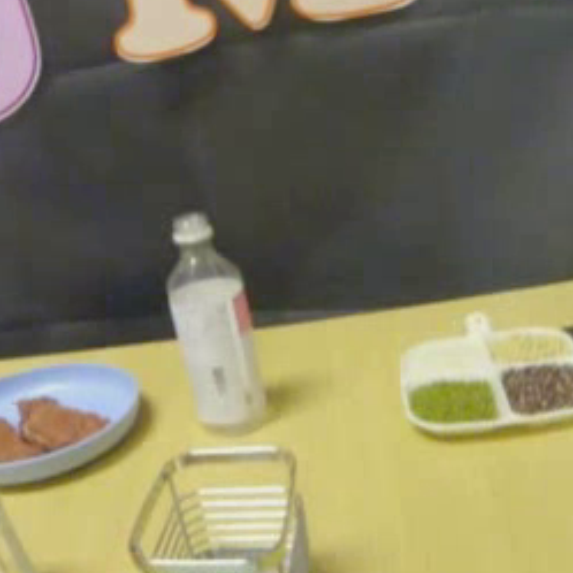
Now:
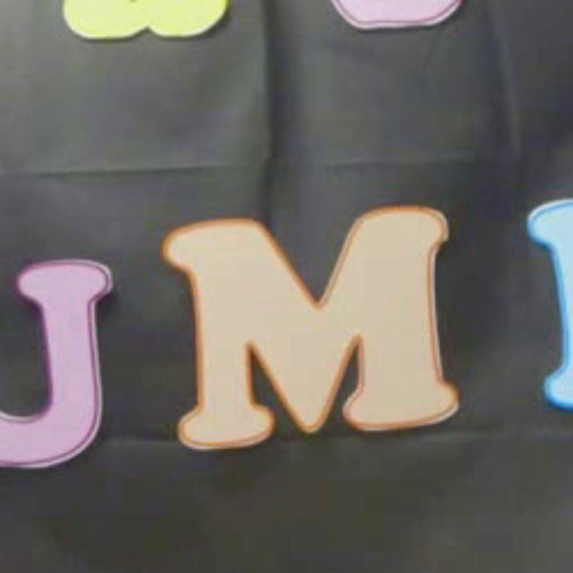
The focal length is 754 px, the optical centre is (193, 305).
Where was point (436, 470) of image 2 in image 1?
[412, 62]
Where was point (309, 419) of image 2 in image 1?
[255, 15]
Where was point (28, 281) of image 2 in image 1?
out of view
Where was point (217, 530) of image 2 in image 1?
[185, 157]
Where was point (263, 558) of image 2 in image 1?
[240, 181]
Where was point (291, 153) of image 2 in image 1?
out of view
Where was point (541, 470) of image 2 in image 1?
[532, 54]
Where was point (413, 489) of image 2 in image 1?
[390, 85]
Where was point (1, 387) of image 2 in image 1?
out of view
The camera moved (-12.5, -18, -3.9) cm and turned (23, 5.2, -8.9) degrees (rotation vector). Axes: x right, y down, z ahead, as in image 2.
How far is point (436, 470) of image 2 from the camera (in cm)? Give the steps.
Match in image 1: (412, 62)
Lens distortion: too large to triangulate
Depth by eye ≈ 92.1 cm
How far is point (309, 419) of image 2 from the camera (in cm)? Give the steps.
Match in image 1: (255, 15)
Lens distortion: too large to triangulate
Depth by eye ≈ 94.9 cm
